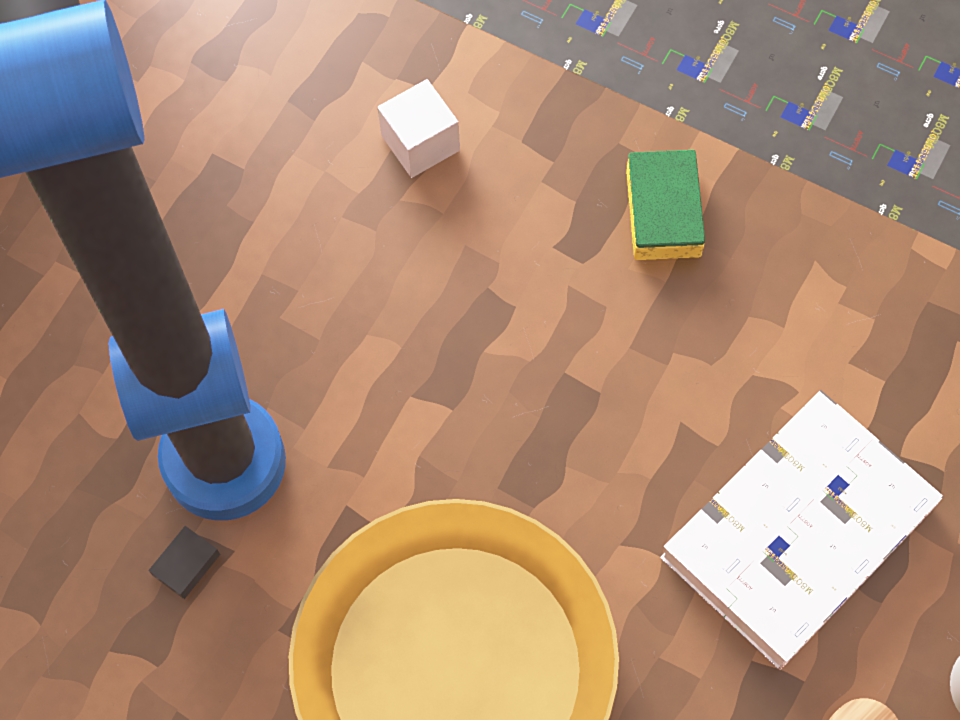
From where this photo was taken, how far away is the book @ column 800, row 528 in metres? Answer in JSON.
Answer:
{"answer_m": 1.24}
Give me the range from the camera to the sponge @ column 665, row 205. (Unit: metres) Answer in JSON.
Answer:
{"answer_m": 1.34}
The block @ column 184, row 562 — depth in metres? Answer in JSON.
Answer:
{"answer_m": 1.25}
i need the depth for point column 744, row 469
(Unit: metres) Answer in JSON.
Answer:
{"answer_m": 1.26}
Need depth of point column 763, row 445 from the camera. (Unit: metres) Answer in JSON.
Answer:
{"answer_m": 1.30}
